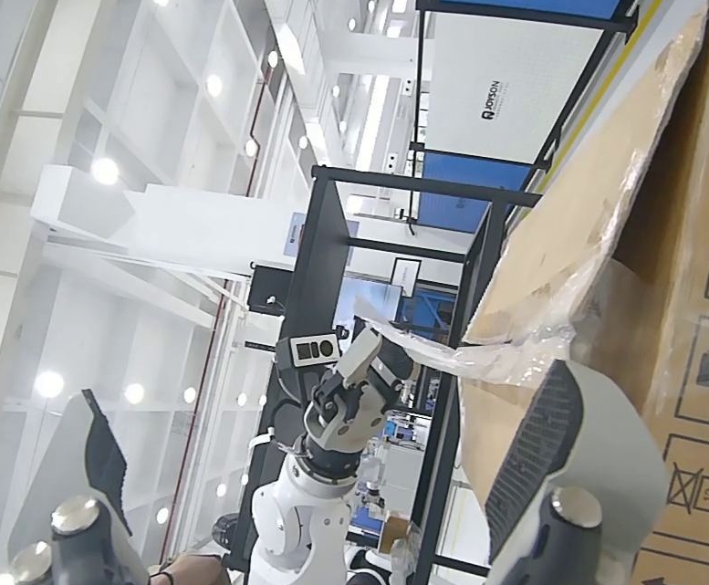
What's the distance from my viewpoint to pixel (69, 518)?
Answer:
65 millimeters.
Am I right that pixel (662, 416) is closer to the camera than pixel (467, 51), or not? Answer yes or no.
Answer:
Yes.
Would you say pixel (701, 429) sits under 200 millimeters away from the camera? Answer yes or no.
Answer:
Yes.
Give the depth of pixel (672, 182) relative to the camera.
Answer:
156 millimeters.
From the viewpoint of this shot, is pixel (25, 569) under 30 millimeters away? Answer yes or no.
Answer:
No.
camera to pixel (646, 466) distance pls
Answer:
71 millimeters.
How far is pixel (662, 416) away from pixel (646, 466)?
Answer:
85 millimeters.
